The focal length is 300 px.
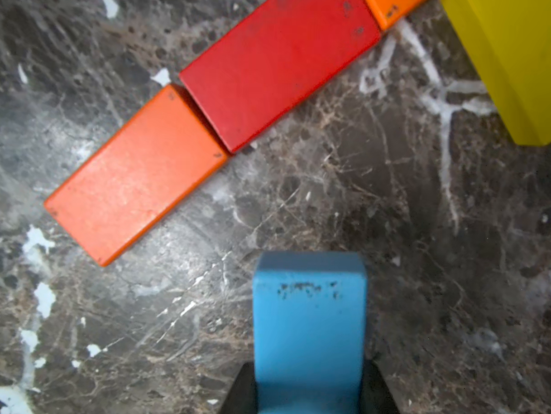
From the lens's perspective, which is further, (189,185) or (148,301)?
(148,301)

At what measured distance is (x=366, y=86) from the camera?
0.360 ft

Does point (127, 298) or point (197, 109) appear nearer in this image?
point (197, 109)

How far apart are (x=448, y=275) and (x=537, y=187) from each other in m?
0.048

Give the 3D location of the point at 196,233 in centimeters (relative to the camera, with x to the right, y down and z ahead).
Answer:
(-3.1, 1.0, 12.7)

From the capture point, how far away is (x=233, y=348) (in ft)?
0.451

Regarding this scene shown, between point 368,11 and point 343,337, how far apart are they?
0.090m

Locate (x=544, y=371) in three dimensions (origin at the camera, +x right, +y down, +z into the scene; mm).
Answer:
(124, 70, 130)

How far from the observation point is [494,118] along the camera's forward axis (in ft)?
0.355

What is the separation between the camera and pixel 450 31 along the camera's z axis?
103 mm

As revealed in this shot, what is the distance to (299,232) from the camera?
4.87 inches

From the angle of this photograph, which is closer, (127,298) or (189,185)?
(189,185)

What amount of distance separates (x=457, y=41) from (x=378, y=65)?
0.097ft

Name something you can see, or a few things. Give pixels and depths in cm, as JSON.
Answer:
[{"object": "small light-blue block", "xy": [309, 314], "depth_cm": 7.7}]

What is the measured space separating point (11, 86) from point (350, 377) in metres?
0.148

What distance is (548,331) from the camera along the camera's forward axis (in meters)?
0.125

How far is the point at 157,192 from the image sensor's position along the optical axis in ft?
0.358

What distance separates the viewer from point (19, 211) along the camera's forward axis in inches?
5.13
